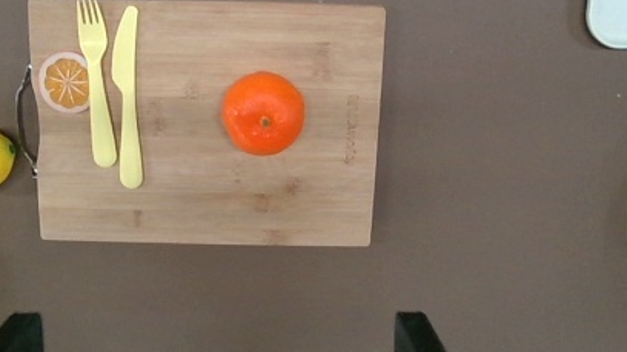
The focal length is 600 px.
how far to the orange at (262, 112) from gripper tips in each direction
Give it in mm. right: 13 mm, up: 21 mm and forward: 349 mm
